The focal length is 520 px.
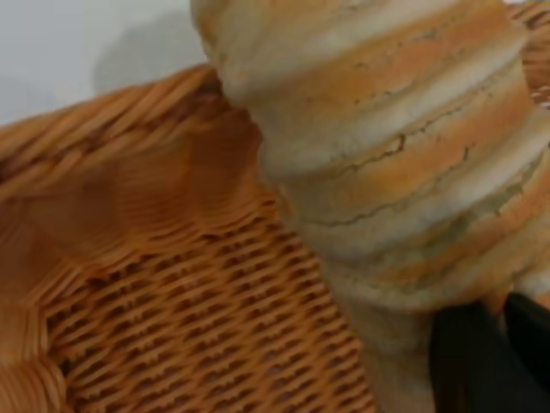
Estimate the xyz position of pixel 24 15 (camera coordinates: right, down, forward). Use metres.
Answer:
(-0.083, -0.064, 0.172)

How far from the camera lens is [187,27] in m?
0.188

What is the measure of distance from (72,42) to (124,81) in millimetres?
20

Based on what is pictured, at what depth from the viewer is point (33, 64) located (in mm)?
171

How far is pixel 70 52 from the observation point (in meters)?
0.175

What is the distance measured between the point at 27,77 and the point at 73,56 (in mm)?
16

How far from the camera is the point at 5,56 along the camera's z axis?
169mm

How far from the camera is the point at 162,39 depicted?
0.185m

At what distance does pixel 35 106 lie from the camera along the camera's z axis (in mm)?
169

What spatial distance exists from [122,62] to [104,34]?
0.035 feet

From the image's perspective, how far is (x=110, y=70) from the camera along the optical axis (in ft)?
0.585

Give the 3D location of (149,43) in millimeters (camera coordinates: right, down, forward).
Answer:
(-46, -58, 184)

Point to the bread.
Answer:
(405,164)

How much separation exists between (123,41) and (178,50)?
1.8 cm

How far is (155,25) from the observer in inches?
7.29
